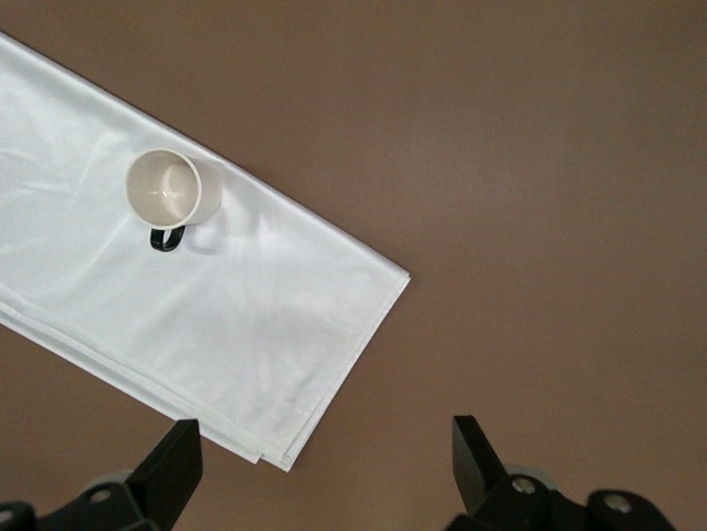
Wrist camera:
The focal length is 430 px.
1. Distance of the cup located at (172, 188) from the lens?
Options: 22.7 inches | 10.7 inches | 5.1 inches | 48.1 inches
22.7 inches
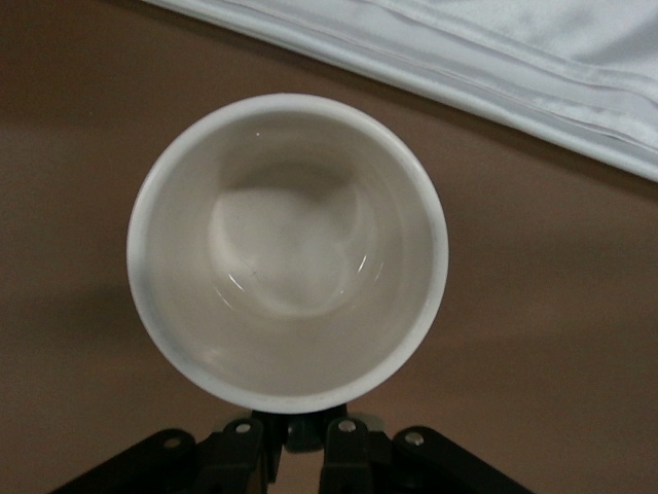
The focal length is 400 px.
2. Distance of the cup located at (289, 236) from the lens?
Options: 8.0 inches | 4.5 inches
8.0 inches
